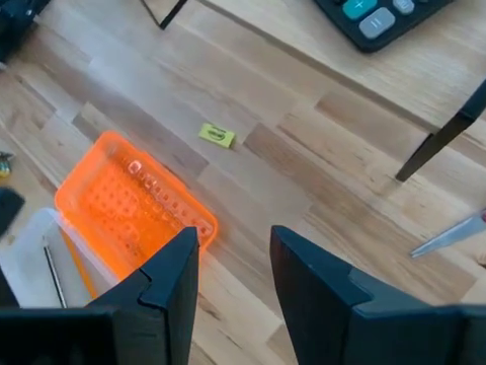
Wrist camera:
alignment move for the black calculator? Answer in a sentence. Centering the claw on the black calculator means moving it 12 cm to the right and 8 cm up.
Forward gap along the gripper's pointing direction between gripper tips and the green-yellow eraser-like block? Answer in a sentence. Measured along the approach axis, the fingertips are short of the green-yellow eraser-like block by 35 cm.
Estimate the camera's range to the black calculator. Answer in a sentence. The range from the camera to the black calculator is 25 cm.
